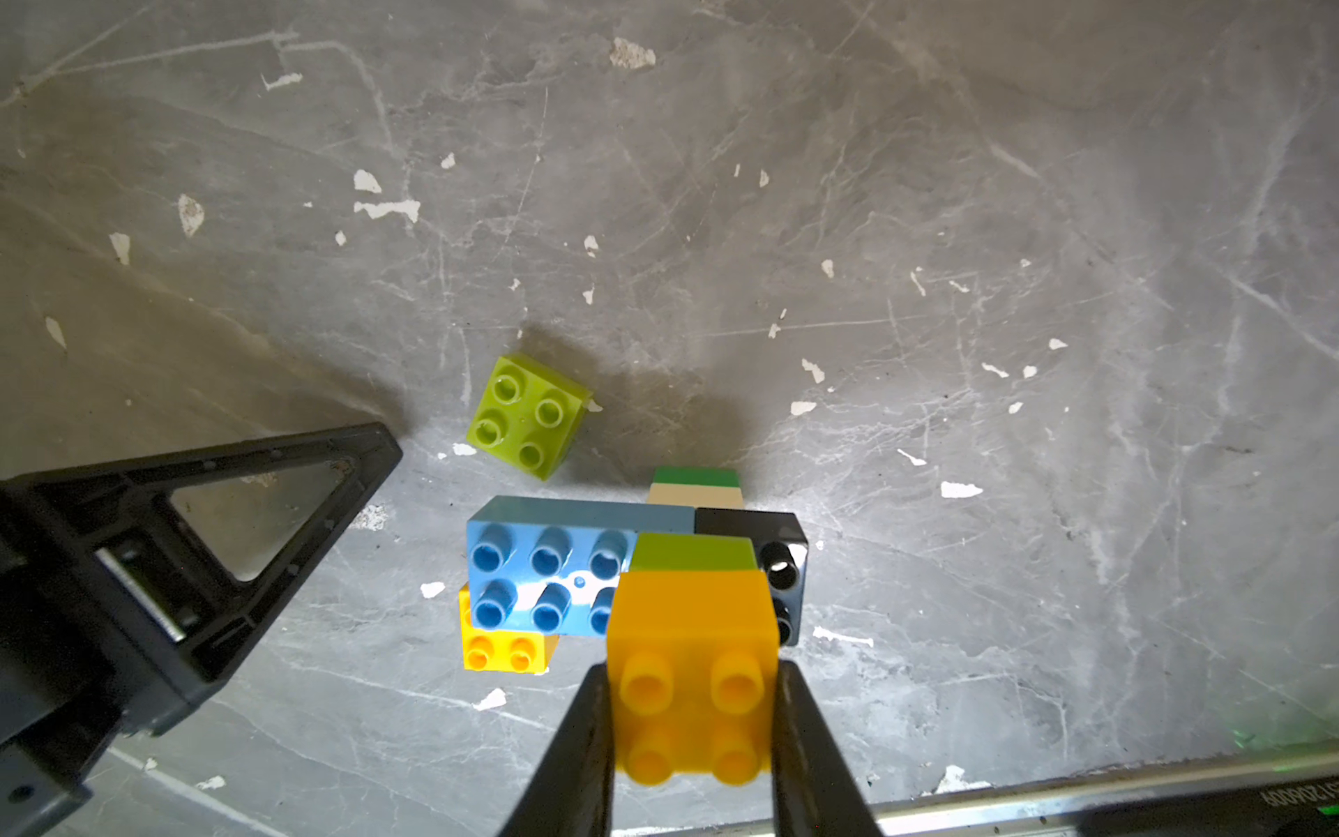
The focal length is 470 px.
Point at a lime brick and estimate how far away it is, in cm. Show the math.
Pixel: (532, 408)
Opposite edges: (484, 394), (573, 437)
Size in the image = √((573 - 484)² + (437 - 394)²) = 99 px
Physical size ≈ 3.4 cm
Depth = focal length · physical size / size in the image = 470 · 3.4 / 99 = 16.1 cm
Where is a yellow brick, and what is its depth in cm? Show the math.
Pixel: (690, 640)
Opposite edges: (609, 677), (775, 677)
Size in the image = 775 - 609 = 166 px
Physical size ≈ 3.0 cm
Depth = focal length · physical size / size in the image = 470 · 3.0 / 166 = 8.5 cm
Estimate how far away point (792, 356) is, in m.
0.180
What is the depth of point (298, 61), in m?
0.162
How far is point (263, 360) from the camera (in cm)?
18.1
